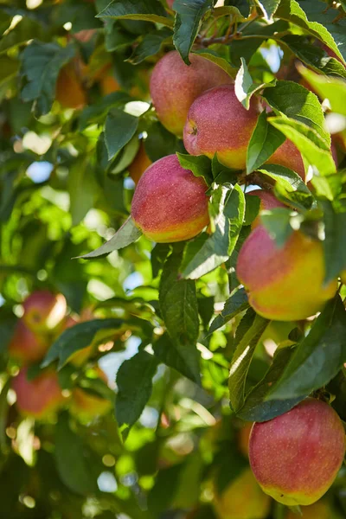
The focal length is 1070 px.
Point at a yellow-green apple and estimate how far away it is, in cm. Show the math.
Location: (284, 275)
Opposite edges: (243, 245), (323, 304)
Span in pixels = √((323 - 243)² + (304 - 245)²) = 99 px
Real span ≈ 7.2 cm
Distance from the camera = focal length · real span / span in pixels = 1070 · 7.2 / 99 = 77.8 cm
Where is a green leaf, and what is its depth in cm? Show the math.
Location: (244, 360)
Opposite edges: (232, 408), (257, 315)
Span in pixels = √((257 - 232)² + (408 - 315)²) = 96 px
Real span ≈ 8.0 cm
Distance from the camera = focal length · real span / span in pixels = 1070 · 8.0 / 96 = 89.2 cm
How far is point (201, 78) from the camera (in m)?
1.00
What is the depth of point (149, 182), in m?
0.92
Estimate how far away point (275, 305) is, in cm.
78.5
